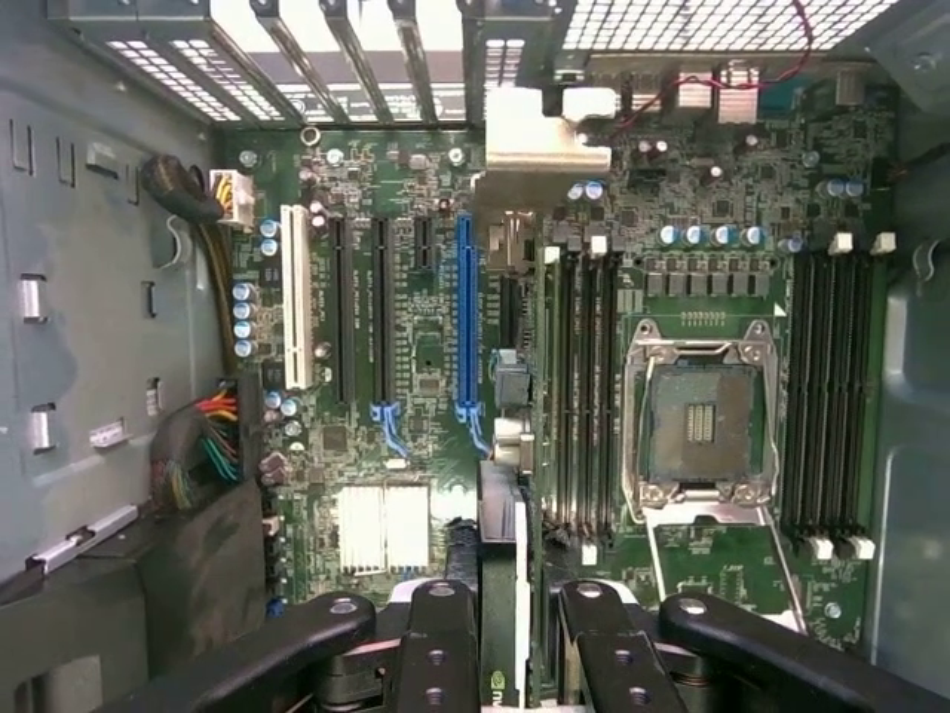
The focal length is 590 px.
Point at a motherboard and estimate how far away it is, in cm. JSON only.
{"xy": [677, 327], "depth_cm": 28.6}
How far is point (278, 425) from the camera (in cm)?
29.0
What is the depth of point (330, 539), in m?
0.30
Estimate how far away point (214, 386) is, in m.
0.28
